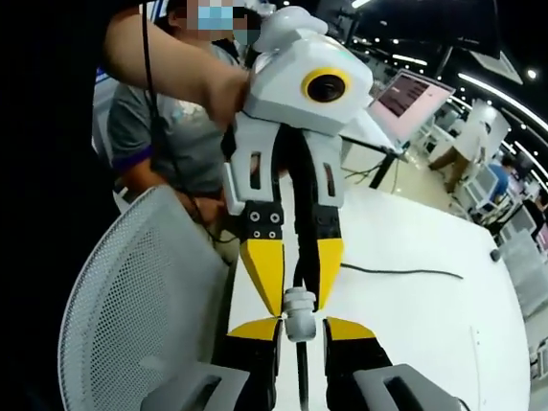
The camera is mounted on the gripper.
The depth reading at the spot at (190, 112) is 49.6 cm.
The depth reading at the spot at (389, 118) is 51.0 cm.
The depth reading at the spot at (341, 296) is 30.8 cm.
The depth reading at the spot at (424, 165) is 300.8 cm.
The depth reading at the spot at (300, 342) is 10.3 cm.
